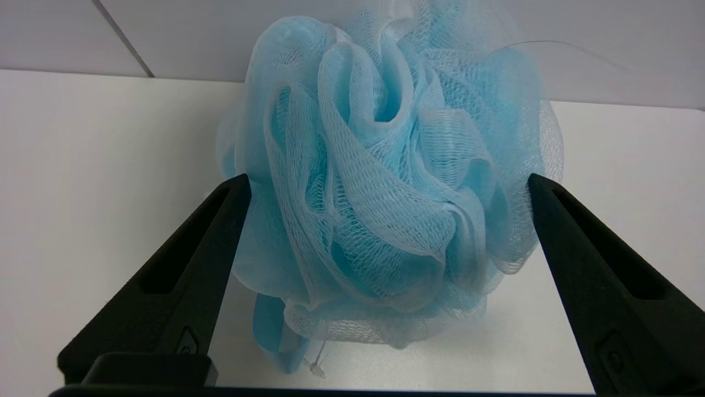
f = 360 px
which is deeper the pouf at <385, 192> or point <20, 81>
point <20, 81>
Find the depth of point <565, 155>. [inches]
9.9
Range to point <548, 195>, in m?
0.108
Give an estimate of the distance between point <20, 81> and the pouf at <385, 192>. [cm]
25.8
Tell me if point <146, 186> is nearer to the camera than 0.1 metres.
No
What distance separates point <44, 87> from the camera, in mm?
221
